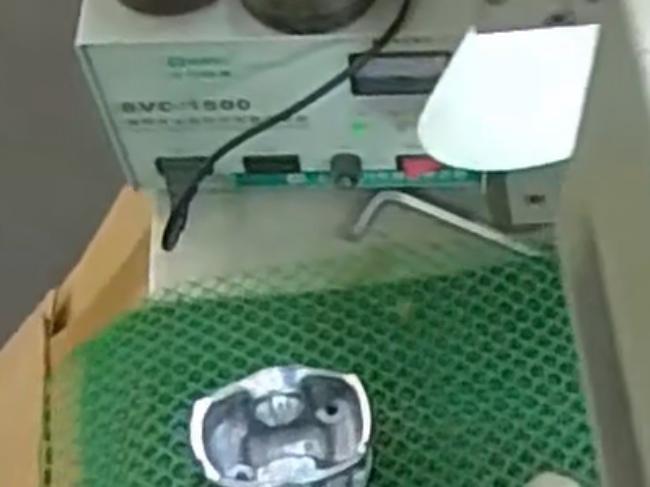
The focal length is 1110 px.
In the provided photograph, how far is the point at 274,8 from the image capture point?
1.696 feet

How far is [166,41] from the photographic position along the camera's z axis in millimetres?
542

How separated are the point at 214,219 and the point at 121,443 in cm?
14.6

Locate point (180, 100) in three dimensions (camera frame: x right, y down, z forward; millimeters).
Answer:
(-77, -76, 584)

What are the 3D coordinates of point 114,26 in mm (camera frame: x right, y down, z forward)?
(-105, -108, 546)

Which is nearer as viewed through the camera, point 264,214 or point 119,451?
point 119,451

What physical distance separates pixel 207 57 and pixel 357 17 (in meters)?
0.078

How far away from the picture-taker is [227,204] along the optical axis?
0.657m

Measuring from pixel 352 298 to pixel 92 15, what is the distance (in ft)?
0.685

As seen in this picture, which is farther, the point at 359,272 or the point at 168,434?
the point at 359,272

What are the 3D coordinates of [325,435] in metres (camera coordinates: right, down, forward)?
(0.000, 0.095, 0.553)

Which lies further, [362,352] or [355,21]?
[362,352]

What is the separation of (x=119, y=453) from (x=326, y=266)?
0.158 metres

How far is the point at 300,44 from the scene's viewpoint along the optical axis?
541 millimetres

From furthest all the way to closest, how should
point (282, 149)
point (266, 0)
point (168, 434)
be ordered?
point (282, 149) > point (168, 434) > point (266, 0)

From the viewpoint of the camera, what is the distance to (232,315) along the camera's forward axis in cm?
61.8

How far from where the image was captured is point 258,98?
0.581 m

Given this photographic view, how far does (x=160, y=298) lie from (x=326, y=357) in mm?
107

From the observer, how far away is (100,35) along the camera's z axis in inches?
21.59

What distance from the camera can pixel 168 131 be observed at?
61.2cm

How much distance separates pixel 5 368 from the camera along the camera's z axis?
1.320 m

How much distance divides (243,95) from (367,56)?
0.070 metres

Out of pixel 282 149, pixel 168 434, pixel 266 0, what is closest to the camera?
pixel 266 0
